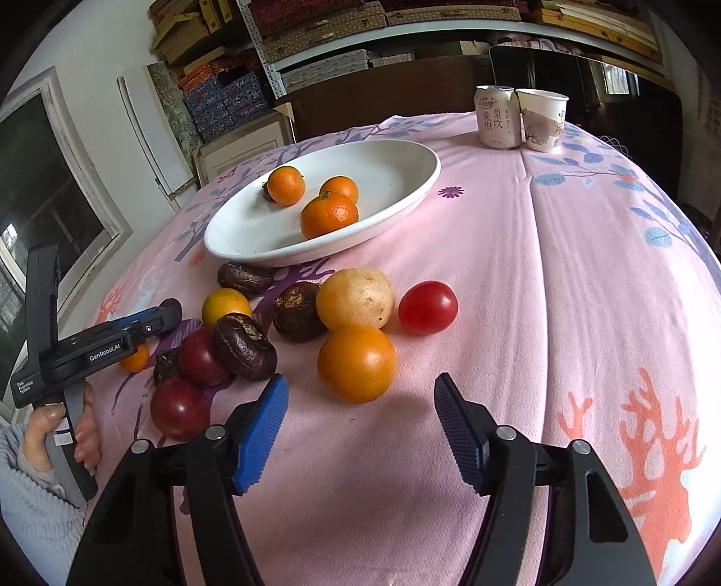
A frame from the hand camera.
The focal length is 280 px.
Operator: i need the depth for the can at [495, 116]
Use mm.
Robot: 267
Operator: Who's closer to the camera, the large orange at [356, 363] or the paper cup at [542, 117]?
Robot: large orange
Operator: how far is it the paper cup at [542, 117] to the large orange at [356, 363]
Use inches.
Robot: 14.3
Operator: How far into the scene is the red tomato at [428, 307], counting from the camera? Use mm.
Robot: 138
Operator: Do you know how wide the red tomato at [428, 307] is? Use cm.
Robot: 3.3
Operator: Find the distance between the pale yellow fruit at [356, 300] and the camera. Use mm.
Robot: 138
